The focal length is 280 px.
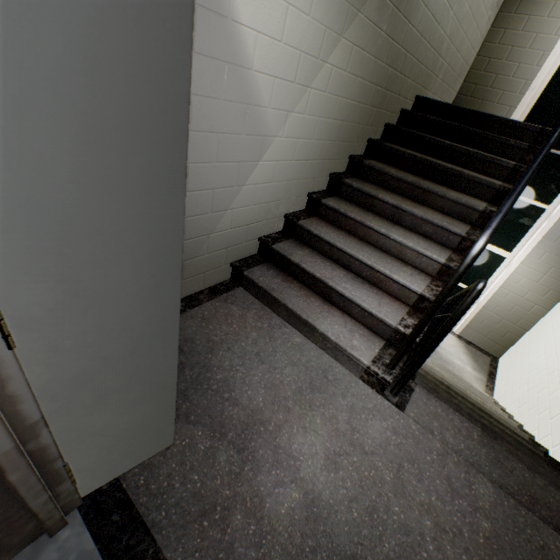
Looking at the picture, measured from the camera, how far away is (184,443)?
1.35 m

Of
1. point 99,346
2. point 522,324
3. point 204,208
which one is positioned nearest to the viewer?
point 99,346

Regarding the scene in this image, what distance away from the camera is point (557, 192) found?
14.1ft

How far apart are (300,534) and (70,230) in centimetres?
142

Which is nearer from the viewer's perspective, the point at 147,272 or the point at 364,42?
the point at 147,272

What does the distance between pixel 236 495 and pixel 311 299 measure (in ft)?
4.41

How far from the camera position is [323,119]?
2.29 meters

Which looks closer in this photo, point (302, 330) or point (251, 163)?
point (251, 163)

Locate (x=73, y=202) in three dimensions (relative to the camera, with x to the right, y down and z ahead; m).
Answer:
(-0.38, -0.14, 0.52)

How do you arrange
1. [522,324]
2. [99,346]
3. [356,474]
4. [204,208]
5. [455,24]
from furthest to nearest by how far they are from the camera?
[522,324] → [455,24] → [204,208] → [356,474] → [99,346]

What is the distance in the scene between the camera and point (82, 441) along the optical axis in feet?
3.00

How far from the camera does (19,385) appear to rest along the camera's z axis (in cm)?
64

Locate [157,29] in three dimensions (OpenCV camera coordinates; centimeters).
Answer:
(-20, -40, 45)

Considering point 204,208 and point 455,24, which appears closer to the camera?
point 204,208

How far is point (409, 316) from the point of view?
2.05m

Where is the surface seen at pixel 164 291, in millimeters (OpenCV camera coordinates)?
(-319, 32, 770)

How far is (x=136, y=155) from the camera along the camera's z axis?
0.54m

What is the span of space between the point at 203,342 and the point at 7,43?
65.7 inches

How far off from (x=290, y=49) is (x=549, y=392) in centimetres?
436

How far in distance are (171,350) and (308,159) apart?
6.77 ft

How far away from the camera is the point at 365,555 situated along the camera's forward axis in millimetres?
1178

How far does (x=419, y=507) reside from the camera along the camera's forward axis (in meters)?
1.37

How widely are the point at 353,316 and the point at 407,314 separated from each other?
388mm
